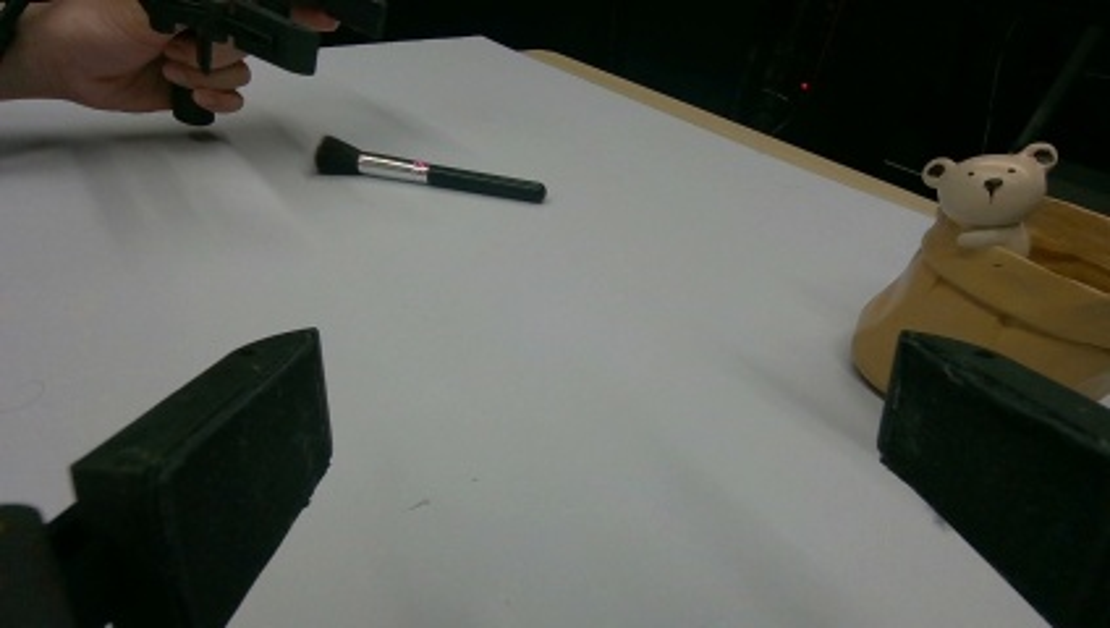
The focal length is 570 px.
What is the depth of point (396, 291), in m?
0.269
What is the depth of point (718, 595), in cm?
16.6
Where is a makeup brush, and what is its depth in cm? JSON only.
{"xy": [341, 160], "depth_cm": 35.3}
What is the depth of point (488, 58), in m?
0.609
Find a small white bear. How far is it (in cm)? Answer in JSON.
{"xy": [988, 187], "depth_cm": 18.1}
